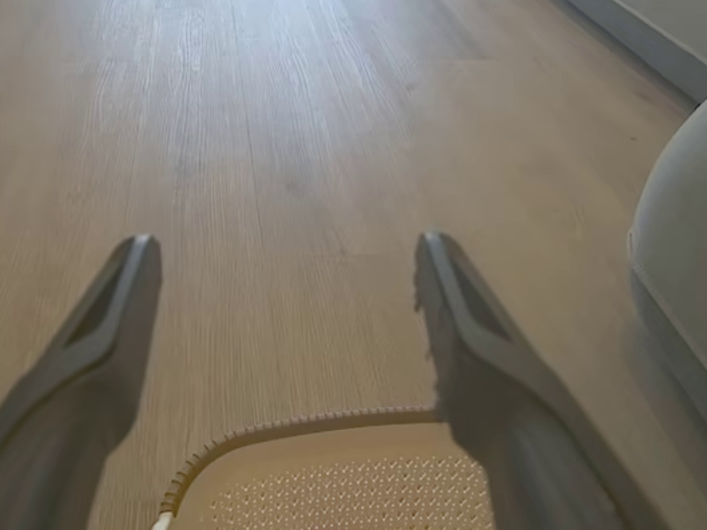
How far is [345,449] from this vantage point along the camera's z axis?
504 mm

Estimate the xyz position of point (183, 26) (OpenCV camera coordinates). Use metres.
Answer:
(-0.369, -0.518, 1.355)

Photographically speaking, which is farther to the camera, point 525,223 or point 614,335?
point 525,223

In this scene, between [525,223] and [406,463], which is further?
[525,223]

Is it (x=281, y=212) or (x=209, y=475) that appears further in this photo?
(x=281, y=212)

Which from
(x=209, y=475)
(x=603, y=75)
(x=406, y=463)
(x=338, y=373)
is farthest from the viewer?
(x=603, y=75)

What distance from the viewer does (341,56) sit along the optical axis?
1292 mm

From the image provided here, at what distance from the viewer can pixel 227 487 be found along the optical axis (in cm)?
48.1

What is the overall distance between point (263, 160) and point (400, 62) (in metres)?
0.45

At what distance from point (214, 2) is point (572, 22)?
847 millimetres

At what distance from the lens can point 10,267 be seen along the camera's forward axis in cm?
79.0

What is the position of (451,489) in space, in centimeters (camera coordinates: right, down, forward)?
(7.5, 17.4, 54.9)

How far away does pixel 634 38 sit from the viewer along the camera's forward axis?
130.1 cm

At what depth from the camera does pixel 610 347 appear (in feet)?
2.59

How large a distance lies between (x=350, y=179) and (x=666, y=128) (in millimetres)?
603

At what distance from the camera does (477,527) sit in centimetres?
57.1

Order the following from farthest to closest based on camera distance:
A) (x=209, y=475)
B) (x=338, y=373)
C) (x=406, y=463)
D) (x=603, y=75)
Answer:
(x=603, y=75) → (x=338, y=373) → (x=406, y=463) → (x=209, y=475)

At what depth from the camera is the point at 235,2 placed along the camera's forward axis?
1.48 m

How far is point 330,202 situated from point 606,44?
869 millimetres

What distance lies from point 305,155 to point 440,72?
410 mm

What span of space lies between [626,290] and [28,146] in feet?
2.90

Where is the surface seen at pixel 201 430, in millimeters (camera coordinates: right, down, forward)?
(-147, 158, 647)

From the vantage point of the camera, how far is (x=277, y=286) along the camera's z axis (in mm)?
805
